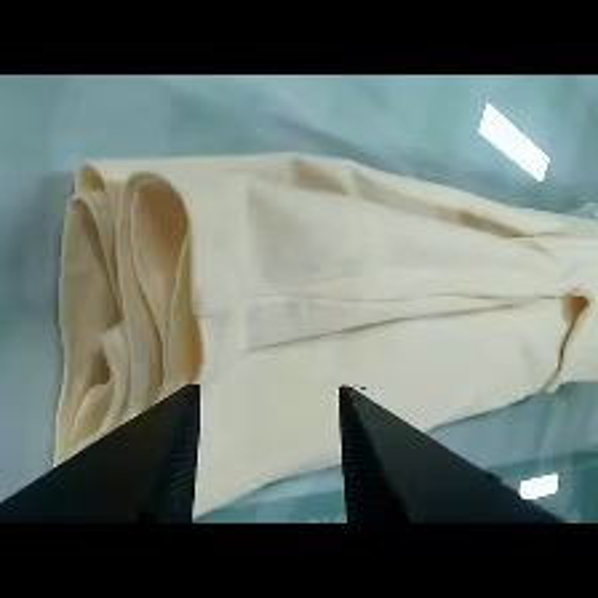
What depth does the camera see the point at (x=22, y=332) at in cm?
18.6
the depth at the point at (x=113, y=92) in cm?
19.3
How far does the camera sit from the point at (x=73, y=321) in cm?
19.5
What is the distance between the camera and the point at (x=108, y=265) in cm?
19.8
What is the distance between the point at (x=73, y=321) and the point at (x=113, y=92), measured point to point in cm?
7.0
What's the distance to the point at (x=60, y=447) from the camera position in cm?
20.0
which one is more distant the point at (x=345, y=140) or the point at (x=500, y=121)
point at (x=500, y=121)
